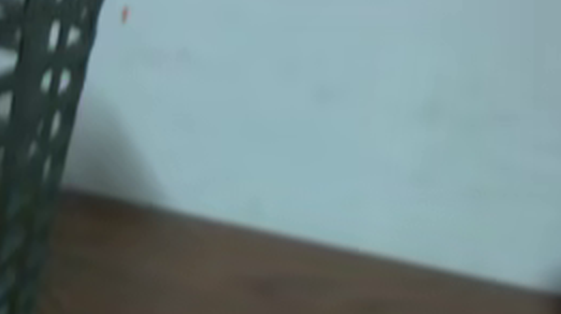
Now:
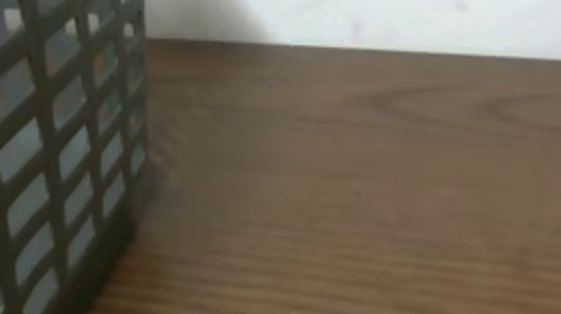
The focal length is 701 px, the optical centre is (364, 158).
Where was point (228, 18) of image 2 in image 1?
[131, 178]
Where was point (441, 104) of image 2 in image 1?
[322, 297]
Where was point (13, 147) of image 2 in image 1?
out of view
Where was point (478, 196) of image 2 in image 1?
out of view
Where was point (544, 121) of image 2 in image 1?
out of view
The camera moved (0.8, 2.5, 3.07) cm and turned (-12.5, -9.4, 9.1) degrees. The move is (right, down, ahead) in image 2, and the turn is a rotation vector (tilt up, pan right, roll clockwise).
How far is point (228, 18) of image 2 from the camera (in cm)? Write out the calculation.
Same point in image 1: (131, 178)
Lens distortion: small
With the camera's turn undone = (131, 178) rotated by (12.5, 9.4, -9.1) degrees = (245, 53)
Disparity in y = 53 − 18 = 35 px
Pixels from centre = 53 − 158 = -105 px
Depth = (focal length × move down − pixels from centre × move ahead) / disparity = (701 × 2.5 − (-105) × 3.07) / 35 = (1752.5 − (-322.35)) / 35 = 2074.85 / 35 = 59.3 cm
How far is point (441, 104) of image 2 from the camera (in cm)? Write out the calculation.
Same point in image 1: (322, 297)
Lens distortion: small
With the camera's turn undone = (322, 297) rotated by (12.5, 9.4, -9.1) degrees = (447, 139)
Disparity in y = 139 − 104 = 35 px
Pixels from centre = 139 − 158 = -19 px
Depth = (focal length × move down − pixels from centre × move ahead) / disparity = (701 × 2.5 − (-19) × 3.07) / 35 = (1752.5 − (-58.33)) / 35 = 1810.83 / 35 = 51.7 cm
